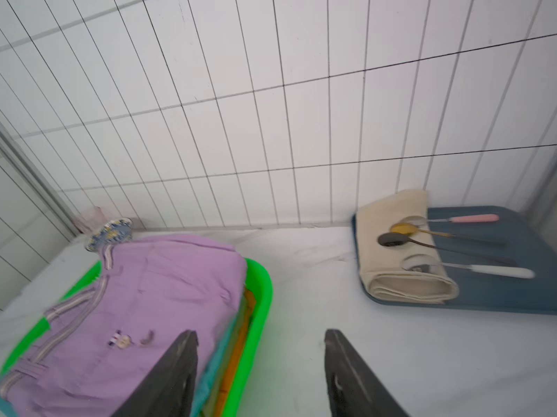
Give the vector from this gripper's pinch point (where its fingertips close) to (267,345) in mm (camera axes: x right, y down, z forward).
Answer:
(-13, 152, 274)

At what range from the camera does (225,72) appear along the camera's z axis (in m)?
0.43

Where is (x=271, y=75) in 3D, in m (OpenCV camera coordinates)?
(-0.015, -0.224, 0.422)

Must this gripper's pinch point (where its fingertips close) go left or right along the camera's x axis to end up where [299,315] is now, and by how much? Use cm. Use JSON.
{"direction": "right", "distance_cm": 4.0}

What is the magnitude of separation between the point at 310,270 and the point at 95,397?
0.35m

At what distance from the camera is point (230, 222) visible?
0.64m

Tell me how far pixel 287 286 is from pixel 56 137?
2.144ft

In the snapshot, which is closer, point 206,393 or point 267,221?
point 206,393

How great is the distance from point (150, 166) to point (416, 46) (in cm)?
58.2

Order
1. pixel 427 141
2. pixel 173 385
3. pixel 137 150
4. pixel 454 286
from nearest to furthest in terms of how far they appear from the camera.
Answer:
pixel 173 385
pixel 454 286
pixel 427 141
pixel 137 150

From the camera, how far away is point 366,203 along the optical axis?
54.5cm

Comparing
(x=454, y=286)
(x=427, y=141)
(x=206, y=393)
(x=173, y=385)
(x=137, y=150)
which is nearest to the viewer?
(x=173, y=385)

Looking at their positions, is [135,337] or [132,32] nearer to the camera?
[135,337]

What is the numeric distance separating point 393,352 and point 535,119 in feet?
1.35

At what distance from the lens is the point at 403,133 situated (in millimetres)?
448

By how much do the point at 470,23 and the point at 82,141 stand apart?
784mm

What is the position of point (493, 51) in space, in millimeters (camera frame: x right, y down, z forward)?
(312, -213, 361)

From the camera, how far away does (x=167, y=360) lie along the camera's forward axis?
77mm

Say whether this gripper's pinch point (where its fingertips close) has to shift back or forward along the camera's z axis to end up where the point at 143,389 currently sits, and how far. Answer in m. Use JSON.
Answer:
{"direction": "back", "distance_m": 0.029}

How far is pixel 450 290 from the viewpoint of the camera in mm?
369

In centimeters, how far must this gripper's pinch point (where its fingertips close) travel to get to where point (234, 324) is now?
25.9

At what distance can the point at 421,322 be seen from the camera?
367mm

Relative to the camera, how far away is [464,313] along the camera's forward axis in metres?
0.37

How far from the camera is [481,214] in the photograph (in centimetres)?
49.1

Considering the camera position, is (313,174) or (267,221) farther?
(267,221)

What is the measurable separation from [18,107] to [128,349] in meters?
0.62

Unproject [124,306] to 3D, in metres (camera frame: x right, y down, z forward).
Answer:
(-0.230, 0.137, 0.336)
